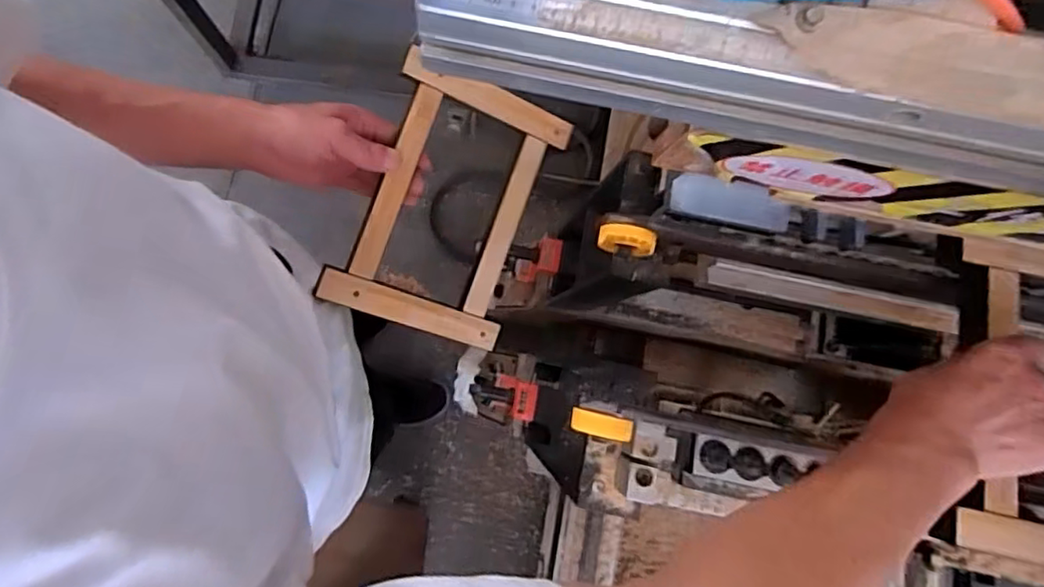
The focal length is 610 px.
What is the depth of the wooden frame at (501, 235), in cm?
57.7
